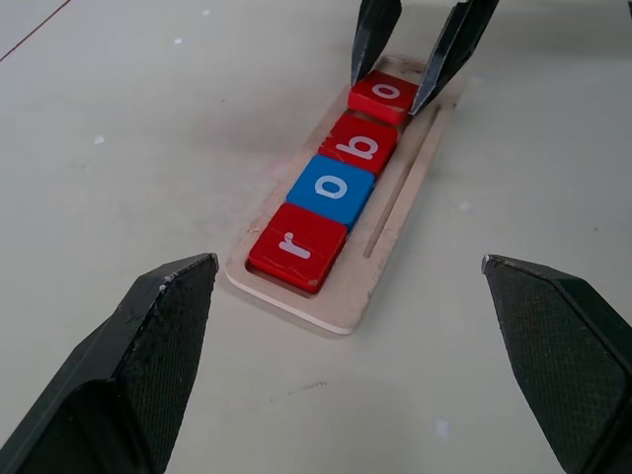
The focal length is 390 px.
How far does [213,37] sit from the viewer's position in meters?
0.245

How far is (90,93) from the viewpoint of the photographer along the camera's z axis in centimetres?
21.7

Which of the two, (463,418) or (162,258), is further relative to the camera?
(162,258)

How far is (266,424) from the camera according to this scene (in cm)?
13.1

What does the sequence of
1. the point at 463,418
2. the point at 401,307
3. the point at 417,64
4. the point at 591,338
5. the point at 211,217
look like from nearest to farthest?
1. the point at 591,338
2. the point at 463,418
3. the point at 401,307
4. the point at 211,217
5. the point at 417,64

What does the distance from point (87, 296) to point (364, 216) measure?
4.65 inches

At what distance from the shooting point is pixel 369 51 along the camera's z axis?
200mm

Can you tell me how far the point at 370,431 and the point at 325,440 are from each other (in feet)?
0.051

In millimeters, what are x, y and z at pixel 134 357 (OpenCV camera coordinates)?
(-29, 19, 62)

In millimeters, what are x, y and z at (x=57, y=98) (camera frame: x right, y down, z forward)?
(-142, -78, 214)

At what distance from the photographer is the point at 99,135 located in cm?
20.0

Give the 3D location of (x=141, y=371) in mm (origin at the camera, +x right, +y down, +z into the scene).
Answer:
(-28, 22, 63)

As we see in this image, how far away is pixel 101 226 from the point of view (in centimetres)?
17.2

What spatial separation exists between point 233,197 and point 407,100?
0.328 ft

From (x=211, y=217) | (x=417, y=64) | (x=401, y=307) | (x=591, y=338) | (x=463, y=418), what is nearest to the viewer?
(x=591, y=338)

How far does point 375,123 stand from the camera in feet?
0.639

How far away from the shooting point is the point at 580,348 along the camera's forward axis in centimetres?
6.6

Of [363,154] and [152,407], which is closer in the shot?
[152,407]

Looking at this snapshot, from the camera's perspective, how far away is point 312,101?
0.706ft

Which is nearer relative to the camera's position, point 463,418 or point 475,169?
point 463,418

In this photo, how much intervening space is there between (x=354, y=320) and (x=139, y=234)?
99mm

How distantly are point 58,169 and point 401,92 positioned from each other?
6.89 inches

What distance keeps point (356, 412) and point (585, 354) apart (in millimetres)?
85
